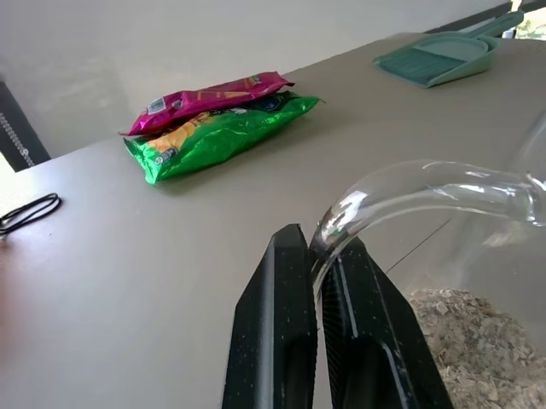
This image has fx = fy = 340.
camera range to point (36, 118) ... 21 inches
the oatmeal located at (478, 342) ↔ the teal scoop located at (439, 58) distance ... 18 inches
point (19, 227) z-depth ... 12 inches
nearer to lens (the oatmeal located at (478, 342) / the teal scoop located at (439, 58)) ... The oatmeal
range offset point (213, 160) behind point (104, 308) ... 5 inches
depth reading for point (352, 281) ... 3 inches
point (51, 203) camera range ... 13 inches
